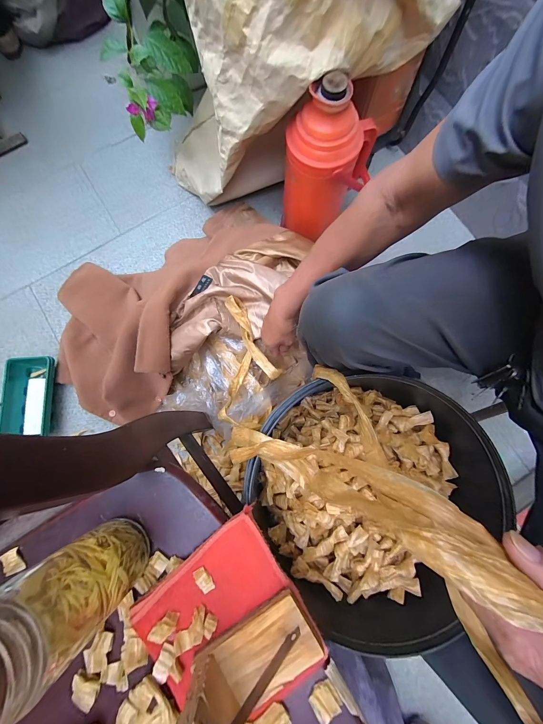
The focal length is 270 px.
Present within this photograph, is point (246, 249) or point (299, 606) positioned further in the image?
point (246, 249)

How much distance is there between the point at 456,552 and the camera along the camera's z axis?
0.148 metres

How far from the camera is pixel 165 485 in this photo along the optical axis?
307 millimetres

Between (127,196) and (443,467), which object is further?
(127,196)

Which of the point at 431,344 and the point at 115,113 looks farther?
the point at 115,113

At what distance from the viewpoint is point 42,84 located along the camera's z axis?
959mm

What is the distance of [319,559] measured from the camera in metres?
0.405

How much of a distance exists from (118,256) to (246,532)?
33.87 inches

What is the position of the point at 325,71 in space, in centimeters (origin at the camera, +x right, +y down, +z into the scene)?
(9.1, -49.5, 46.7)

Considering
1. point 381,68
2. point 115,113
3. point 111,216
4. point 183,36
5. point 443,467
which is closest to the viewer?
point 443,467

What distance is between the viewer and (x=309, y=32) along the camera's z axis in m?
0.442

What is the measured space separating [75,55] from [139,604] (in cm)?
164.9

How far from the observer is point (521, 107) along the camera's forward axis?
0.207 metres

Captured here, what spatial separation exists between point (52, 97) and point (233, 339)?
3.731 feet

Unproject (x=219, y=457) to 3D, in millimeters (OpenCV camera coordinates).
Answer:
(-133, 247, 707)

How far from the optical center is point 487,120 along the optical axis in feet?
0.722

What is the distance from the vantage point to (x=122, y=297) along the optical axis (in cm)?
77.5

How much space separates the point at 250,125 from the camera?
1.736ft

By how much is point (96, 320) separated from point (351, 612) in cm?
85.3

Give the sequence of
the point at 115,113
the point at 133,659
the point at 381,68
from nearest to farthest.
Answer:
the point at 133,659 < the point at 381,68 < the point at 115,113

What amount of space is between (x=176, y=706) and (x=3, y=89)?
166.1 cm

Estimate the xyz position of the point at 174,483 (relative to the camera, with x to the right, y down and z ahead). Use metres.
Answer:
(-0.109, 0.136, 0.307)

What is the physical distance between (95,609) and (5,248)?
1.060 metres
